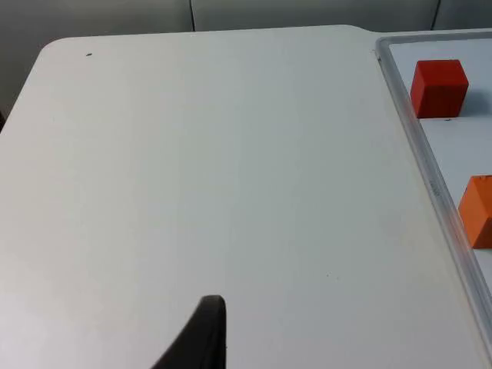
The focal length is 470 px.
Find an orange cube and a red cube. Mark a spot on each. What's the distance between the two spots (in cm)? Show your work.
Orange cube: at (478, 211), depth ~ 42.9 cm
Red cube: at (438, 88), depth ~ 54.5 cm
Difference in the image plane ~ 13.8 cm
Depth difference = 54.5 - 42.9 = 11.6 cm
Total distance = sqrt(difference in the image plane**2 + depth difference**2) = sqrt(13.8**2 + 11.6**2) = 18.0 cm
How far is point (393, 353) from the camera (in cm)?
39.4
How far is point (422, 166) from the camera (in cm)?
52.7
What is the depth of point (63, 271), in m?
0.46
